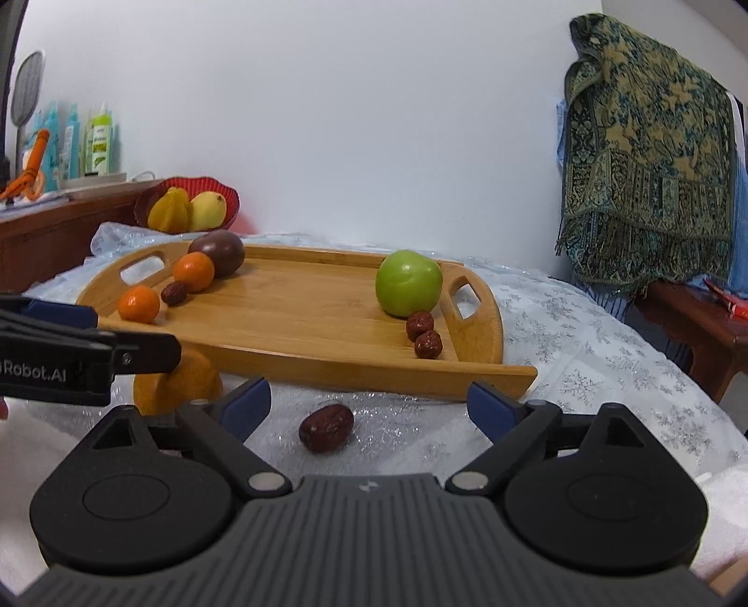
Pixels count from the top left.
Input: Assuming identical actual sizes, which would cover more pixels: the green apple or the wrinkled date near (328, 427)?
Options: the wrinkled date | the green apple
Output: the wrinkled date
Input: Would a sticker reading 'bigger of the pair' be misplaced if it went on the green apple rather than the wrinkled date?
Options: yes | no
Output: no
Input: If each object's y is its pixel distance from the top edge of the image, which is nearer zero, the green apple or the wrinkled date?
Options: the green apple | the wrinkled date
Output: the green apple
